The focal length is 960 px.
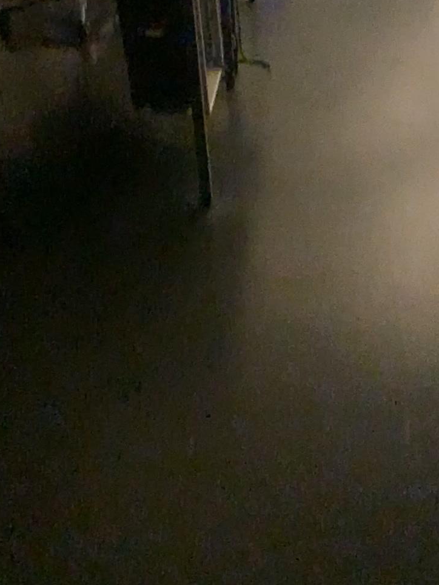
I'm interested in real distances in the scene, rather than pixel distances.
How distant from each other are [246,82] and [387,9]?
868 mm

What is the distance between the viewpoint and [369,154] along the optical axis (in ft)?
9.05

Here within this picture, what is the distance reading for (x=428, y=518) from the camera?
5.62ft

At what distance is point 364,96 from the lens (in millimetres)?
3085

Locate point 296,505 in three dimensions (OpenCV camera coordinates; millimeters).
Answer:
(137, 373, 1760)

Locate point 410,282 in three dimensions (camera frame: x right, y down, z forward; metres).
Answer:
(0.45, -0.02, 2.25)

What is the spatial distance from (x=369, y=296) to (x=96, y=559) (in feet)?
2.88

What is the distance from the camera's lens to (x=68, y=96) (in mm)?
3253

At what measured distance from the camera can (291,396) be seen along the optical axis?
1.98 metres

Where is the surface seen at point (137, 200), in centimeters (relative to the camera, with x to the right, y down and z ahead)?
(-23, -25, 265)

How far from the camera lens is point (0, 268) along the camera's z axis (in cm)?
244

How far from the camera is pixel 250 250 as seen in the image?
7.93 ft

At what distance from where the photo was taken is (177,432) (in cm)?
193

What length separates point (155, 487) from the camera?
71.7 inches

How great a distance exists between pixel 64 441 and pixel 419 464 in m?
0.68
